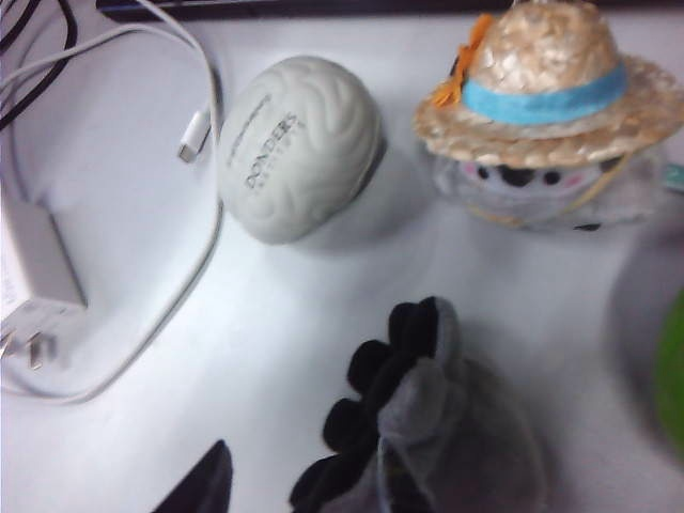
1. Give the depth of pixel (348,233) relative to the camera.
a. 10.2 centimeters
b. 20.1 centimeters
b.
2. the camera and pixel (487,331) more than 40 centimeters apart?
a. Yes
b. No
b.
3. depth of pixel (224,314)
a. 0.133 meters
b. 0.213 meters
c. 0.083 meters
b.
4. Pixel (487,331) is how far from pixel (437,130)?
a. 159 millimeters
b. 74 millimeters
b.
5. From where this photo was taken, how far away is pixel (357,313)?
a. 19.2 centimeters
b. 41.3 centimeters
a.
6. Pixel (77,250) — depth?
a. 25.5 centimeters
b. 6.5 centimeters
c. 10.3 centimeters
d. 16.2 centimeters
a.
